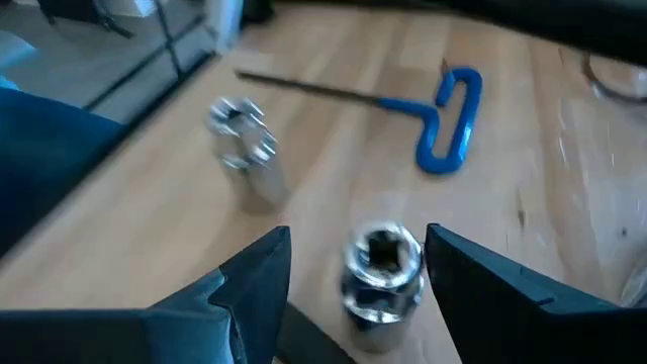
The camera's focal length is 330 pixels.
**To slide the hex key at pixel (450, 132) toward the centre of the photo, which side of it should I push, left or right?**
right

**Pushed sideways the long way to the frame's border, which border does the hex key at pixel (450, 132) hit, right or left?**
left

